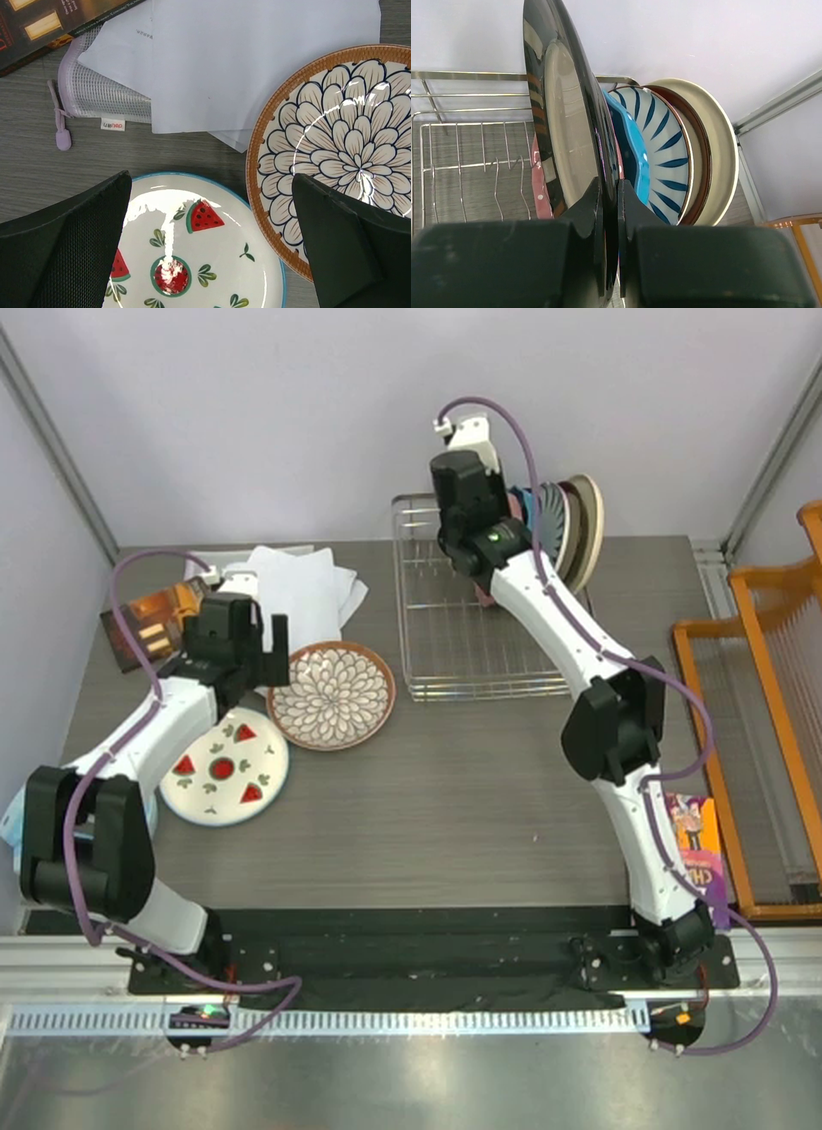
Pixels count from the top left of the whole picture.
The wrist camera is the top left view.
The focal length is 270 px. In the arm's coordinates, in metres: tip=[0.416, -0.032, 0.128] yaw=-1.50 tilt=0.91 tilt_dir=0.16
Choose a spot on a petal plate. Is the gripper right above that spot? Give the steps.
Petal plate: at (356, 164)
Where the gripper would land: (227, 168)
Offset right in the picture ≈ 0.116 m
Offset up in the picture ≈ 0.005 m
Picture right, in the arm's axes = (cos(yaw), sin(yaw)) = (cos(-1.50), sin(-1.50)) = (0.071, -0.997)
Picture up, in the arm's axes = (-sin(yaw), cos(yaw)) = (0.997, 0.071)
Move = offset right · picture right + offset up · picture up = 0.116 · (0.071, -0.997) + 0.005 · (0.997, 0.071) = (0.013, -0.115) m
Goal = tip + move = (0.416, -0.032) + (0.013, -0.115) = (0.429, -0.147) m
Length of the move = √(0.013² + (-0.115)²) = 0.116 m
Lined up (within 0.02 m)? 0.116 ≥ 0.02, so no
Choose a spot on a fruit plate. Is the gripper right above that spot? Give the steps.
Fruit plate: at (199, 247)
Where the gripper would land: (227, 168)
Offset right in the picture ≈ -0.027 m
Offset up in the picture ≈ -0.075 m
Picture right, in the arm's axes = (cos(yaw), sin(yaw)) = (cos(-1.50), sin(-1.50)) = (0.071, -0.997)
Picture up, in the arm's axes = (-sin(yaw), cos(yaw)) = (0.997, 0.071)
Move = offset right · picture right + offset up · picture up = -0.027 · (0.071, -0.997) + (-0.075) · (0.997, 0.071) = (-0.077, 0.022) m
Goal = tip + move = (0.416, -0.032) + (-0.077, 0.022) = (0.339, -0.010) m
Length of the move = √((-0.077)² + 0.022²) = 0.080 m
Lined up (within 0.02 m)? 0.080 ≥ 0.02, so no
